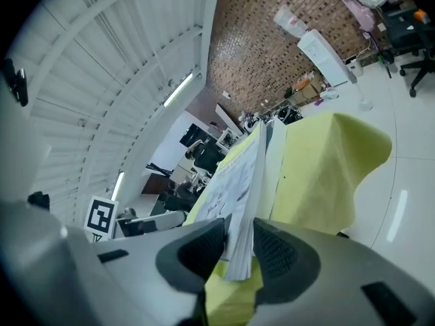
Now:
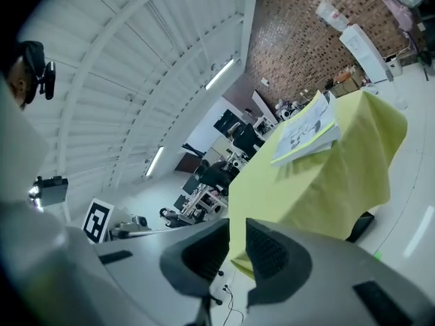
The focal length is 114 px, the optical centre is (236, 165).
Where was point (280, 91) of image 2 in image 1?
[242, 103]
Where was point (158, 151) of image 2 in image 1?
[118, 177]
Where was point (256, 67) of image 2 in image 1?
[216, 81]
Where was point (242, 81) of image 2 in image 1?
[204, 95]
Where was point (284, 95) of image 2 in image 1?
[246, 107]
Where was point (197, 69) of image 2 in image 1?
[155, 86]
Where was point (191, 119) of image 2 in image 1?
[153, 138]
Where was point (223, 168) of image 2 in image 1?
[189, 190]
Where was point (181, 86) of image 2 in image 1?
[138, 104]
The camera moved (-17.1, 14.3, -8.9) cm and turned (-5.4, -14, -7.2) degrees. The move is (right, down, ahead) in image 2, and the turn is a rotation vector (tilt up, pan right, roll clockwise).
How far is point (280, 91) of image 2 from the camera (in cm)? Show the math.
In image 1: (242, 103)
Lens distortion: too large to triangulate
Depth ≈ 326.4 cm
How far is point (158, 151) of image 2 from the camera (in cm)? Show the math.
In image 1: (118, 177)
Lens distortion: too large to triangulate
Depth ≈ 291.2 cm
